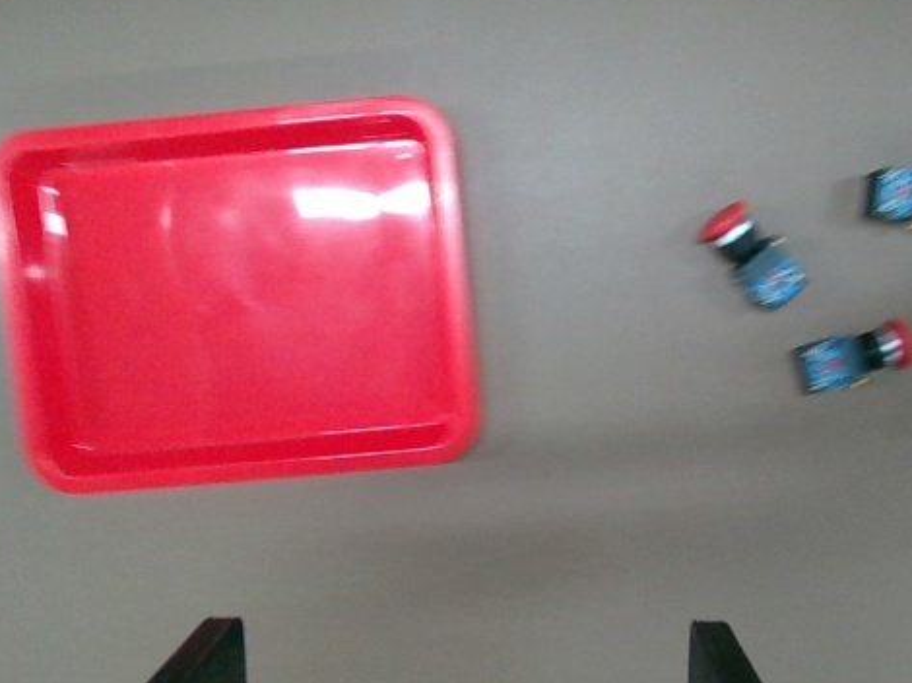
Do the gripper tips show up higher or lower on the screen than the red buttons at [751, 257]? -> Lower.
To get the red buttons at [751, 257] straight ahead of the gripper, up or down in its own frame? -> Up.
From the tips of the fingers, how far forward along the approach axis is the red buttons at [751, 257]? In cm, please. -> Roughly 38.9 cm.
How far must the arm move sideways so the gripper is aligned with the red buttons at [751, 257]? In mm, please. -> Right 180 mm.
